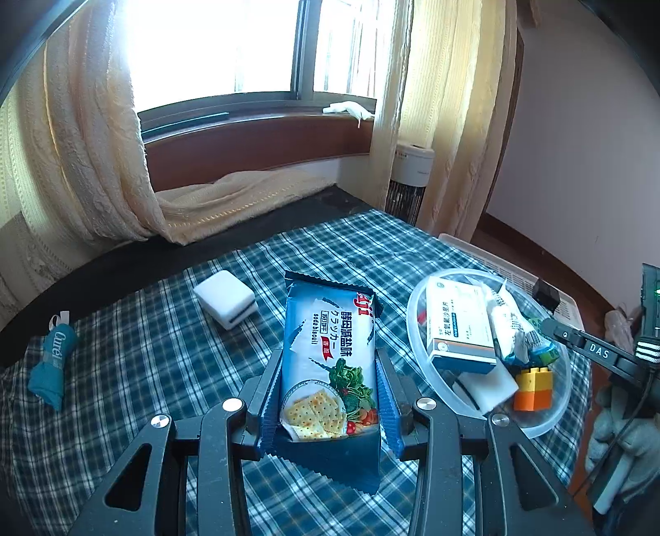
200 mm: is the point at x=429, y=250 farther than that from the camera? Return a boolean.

True

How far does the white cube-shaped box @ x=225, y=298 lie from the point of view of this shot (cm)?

24.2 cm, roughly.

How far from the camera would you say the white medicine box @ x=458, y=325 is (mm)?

About 212 mm.

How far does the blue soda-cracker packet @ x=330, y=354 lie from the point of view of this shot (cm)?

Its depth is about 10.9 cm.

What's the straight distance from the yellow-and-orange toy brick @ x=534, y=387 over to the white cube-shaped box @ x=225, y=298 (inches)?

roughly 12.6 in

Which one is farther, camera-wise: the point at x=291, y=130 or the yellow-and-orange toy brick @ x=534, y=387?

That's the point at x=291, y=130.

